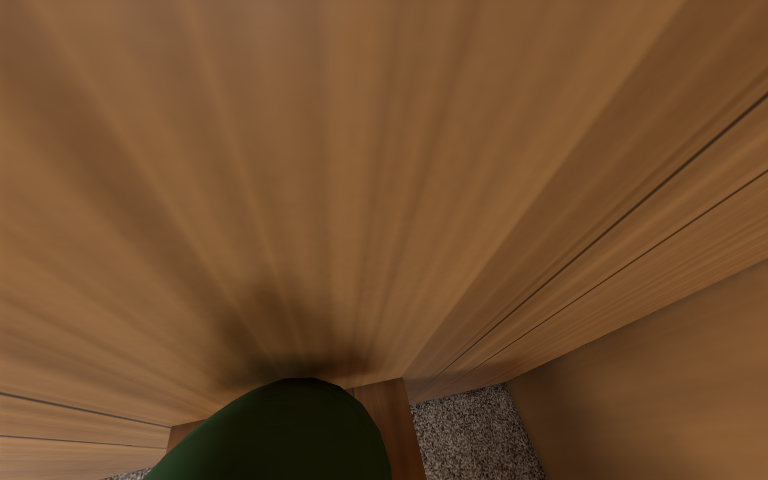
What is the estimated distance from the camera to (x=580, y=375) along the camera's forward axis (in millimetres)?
1063

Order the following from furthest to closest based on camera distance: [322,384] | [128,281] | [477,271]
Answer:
[322,384] > [477,271] > [128,281]

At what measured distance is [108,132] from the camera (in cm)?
13.0

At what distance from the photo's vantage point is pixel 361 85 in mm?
138

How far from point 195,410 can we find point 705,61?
845 millimetres

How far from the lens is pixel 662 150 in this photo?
229 millimetres

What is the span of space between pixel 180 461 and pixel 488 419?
158.8 cm

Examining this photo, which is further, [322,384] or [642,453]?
[642,453]

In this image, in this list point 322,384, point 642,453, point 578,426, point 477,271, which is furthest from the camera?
point 578,426

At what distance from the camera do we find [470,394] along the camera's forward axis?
1463 mm

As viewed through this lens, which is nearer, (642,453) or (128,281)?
(128,281)

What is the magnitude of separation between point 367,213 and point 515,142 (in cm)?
11.5

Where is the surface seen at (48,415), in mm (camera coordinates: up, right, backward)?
(-259, -496, -407)

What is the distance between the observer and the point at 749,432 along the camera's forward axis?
643mm

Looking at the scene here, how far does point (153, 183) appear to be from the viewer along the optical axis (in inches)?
6.10

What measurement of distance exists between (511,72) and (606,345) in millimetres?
1160

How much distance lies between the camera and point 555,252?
341mm

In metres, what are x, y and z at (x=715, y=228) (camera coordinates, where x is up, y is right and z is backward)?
(0.016, 0.472, -0.393)

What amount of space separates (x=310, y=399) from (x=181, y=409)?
0.39 m

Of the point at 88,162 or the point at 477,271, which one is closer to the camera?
the point at 88,162

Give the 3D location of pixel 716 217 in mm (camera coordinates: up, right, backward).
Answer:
(30, 437, -363)

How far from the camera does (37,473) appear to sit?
72.9 centimetres

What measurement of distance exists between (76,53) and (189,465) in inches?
8.80
